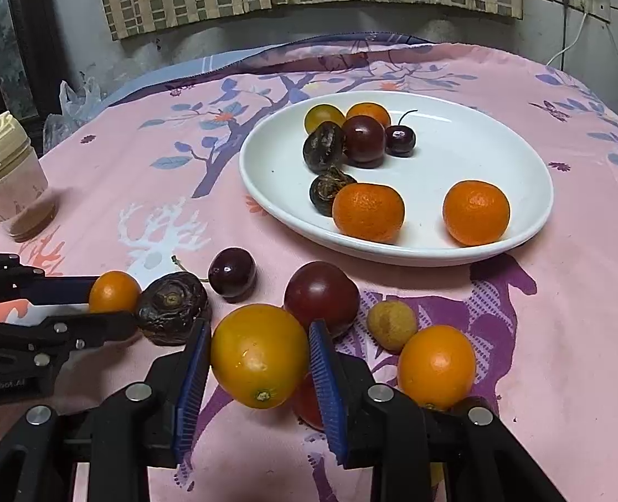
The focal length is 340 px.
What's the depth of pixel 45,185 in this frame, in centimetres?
27.0 cm from the camera.
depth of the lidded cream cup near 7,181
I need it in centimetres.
That's 21.9 cm.
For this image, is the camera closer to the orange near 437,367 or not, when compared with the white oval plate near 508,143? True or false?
true
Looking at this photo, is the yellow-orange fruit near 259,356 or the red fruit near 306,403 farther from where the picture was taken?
The red fruit is more distant.
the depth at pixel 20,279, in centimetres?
Its depth is about 14.9 cm.
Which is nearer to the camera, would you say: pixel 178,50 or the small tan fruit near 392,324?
I'd say the small tan fruit near 392,324.
